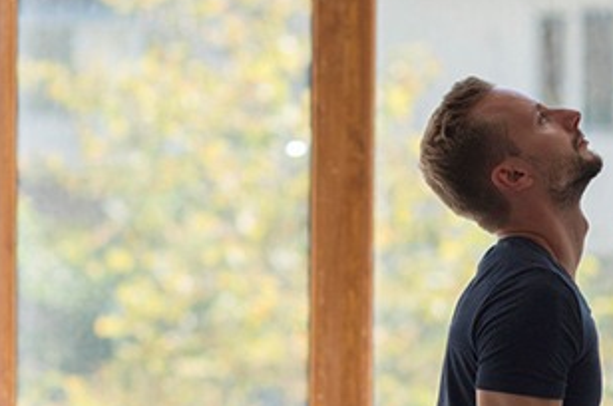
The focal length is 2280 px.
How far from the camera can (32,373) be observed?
6.71m

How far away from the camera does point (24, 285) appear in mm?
6728

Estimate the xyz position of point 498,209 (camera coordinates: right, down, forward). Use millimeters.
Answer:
(297, 11, 3547)

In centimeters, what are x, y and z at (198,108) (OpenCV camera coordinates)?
(-32, -28, 679)

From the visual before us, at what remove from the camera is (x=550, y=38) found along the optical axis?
691 cm

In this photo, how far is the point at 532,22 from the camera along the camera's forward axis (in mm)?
6908

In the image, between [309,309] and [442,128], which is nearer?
[442,128]

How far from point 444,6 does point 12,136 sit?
1344 mm

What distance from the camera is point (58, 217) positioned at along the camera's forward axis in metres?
6.75

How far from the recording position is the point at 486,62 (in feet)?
22.6

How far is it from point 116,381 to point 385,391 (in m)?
0.80

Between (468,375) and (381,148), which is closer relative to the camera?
(468,375)

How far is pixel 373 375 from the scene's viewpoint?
6.78 m

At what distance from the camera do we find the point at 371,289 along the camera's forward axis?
6.76 m

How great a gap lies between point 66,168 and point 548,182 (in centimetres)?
340

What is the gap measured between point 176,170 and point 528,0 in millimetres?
1174

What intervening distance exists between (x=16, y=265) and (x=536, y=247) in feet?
11.3

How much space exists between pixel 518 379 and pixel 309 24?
3.56 meters

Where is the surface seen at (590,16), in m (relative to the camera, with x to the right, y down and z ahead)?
(0.85, -0.56, 6.92)

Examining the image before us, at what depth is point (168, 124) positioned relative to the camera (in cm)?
679

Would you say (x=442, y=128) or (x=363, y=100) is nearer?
(x=442, y=128)
